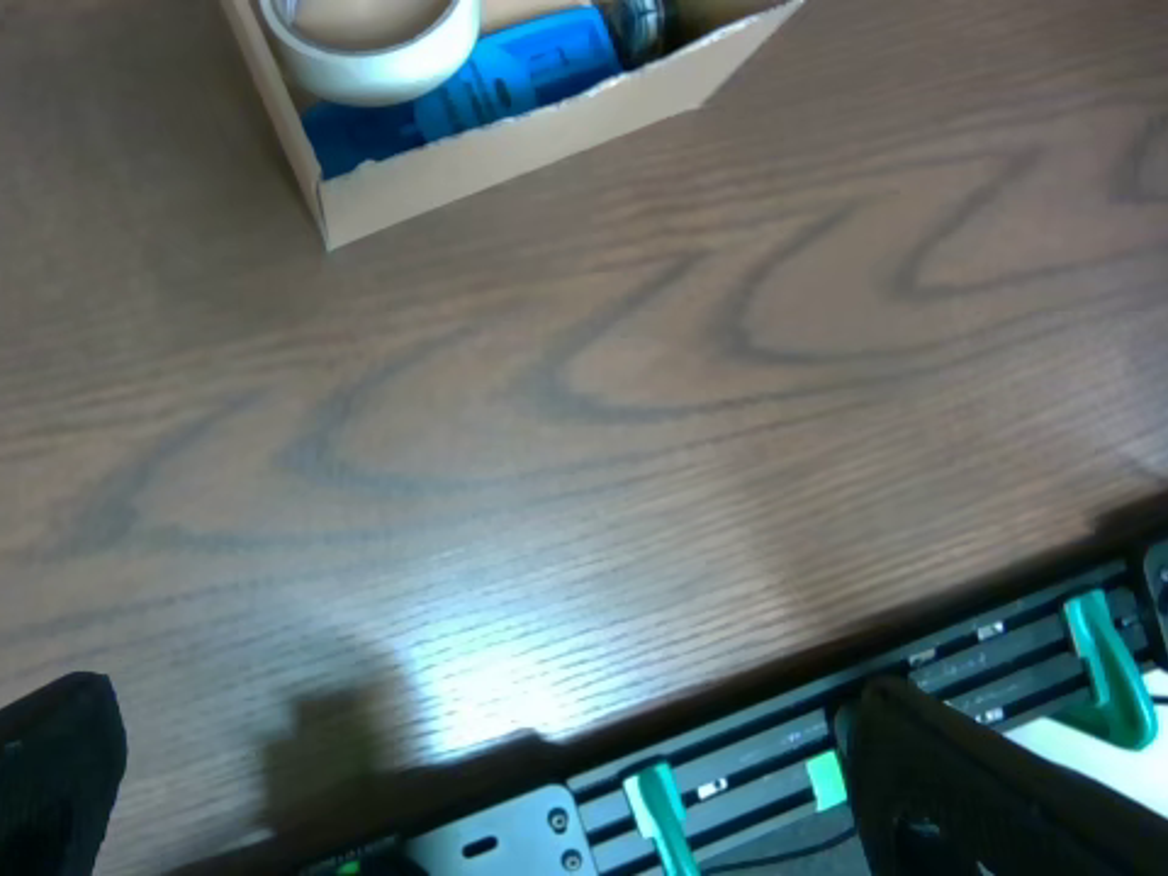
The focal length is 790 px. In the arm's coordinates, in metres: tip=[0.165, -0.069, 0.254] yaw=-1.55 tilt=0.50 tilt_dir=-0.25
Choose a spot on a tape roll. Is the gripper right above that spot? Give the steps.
Tape roll: at (378, 76)
Going straight down, the gripper lands at: (390, 532)
Gap right in the picture ≈ -0.009 m
Gap up in the picture ≈ 0.185 m
Picture right, in the arm's axes = (cos(yaw), sin(yaw)) = (cos(-1.55), sin(-1.55)) = (0.021, -1.000)
Picture up, in the arm's axes = (-sin(yaw), cos(yaw)) = (1.000, 0.021)
Move = gap right × picture right + gap up × picture up = -0.009 × (0.021, -1.000) + 0.185 × (1.000, 0.021) = (0.185, 0.013) m
New position = tip + move = (0.165, -0.069) + (0.185, 0.013) = (0.350, -0.056) m
Distance to move = √(0.185² + 0.013²) = 0.185 m
Lined up (within 0.02 m)? 0.185 ≥ 0.02, so no
